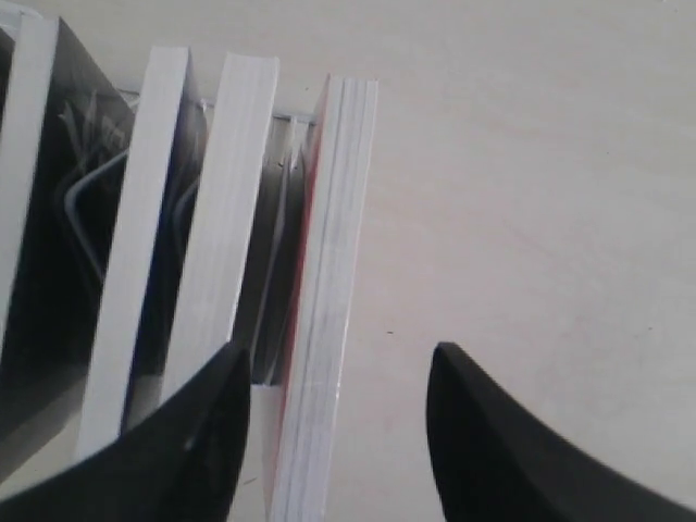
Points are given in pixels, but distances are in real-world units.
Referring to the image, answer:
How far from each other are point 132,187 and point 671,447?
0.424m

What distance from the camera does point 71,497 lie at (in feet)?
0.204

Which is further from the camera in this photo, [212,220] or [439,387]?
[212,220]

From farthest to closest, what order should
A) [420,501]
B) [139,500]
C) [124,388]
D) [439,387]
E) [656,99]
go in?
[656,99]
[420,501]
[124,388]
[439,387]
[139,500]

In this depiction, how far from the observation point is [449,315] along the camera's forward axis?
0.388 m

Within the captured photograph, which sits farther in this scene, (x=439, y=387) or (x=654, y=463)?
(x=654, y=463)

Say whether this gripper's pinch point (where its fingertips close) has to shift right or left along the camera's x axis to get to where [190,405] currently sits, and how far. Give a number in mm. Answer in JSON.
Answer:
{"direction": "left", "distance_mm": 25}

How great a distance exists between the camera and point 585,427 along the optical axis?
15.53 inches

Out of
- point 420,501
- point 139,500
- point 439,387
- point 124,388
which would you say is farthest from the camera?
point 420,501

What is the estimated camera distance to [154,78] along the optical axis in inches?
6.68

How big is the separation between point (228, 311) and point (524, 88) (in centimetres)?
32.6

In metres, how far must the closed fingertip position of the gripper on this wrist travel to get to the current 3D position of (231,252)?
0.064

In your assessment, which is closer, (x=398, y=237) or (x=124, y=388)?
(x=124, y=388)

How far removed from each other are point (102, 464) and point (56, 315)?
15.2 centimetres

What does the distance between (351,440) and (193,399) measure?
0.307 m

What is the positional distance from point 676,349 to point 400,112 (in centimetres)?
27.3

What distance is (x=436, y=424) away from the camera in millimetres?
111

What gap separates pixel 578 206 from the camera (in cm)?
40.5

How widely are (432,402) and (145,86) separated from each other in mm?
128

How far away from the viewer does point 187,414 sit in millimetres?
84

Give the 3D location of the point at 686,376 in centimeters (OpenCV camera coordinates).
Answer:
(25.6, 10.4, 40.7)

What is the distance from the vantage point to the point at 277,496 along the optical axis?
16.2 cm

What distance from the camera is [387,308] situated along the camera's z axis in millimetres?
383

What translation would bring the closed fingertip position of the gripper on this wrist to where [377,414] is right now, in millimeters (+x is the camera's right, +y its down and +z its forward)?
(23, 91, 256)

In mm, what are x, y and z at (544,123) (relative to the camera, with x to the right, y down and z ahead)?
(149, -87, 407)

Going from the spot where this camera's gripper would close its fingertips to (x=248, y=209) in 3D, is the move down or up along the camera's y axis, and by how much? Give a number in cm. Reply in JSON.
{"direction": "up", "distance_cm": 4.1}

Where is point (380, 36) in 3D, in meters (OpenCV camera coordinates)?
(0.025, -0.150, 0.398)
